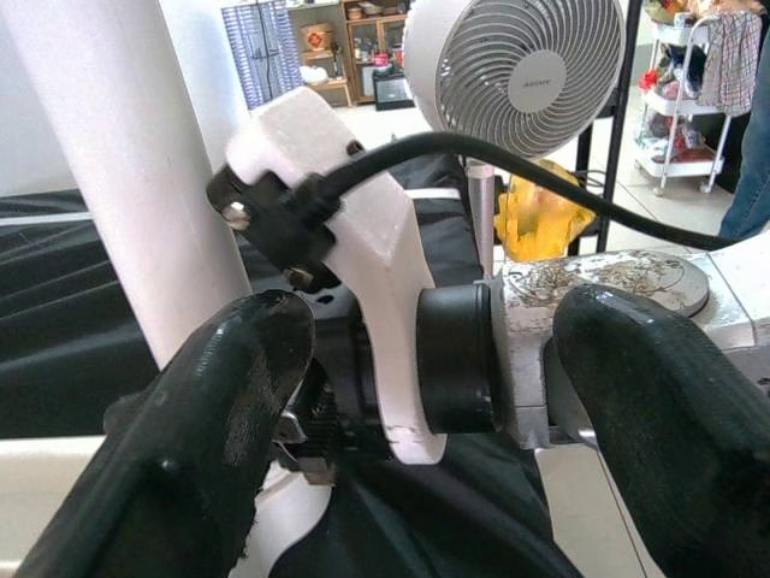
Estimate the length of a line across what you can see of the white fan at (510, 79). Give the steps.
Physical size ~ 22.9 cm
Edge pixels: (409, 79), (615, 79)
Size in pixels = 615 - 409 = 206 px
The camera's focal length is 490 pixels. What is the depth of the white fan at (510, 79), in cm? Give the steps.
Distance = focal length * physical size / size in pixels = 490 * 22.9 / 206 = 54.5 cm
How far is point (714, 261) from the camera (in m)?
0.132
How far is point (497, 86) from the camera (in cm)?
53.7
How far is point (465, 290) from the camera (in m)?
0.139
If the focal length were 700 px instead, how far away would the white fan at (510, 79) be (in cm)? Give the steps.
Distance = focal length * physical size / size in pixels = 700 * 22.9 / 206 = 77.8 cm
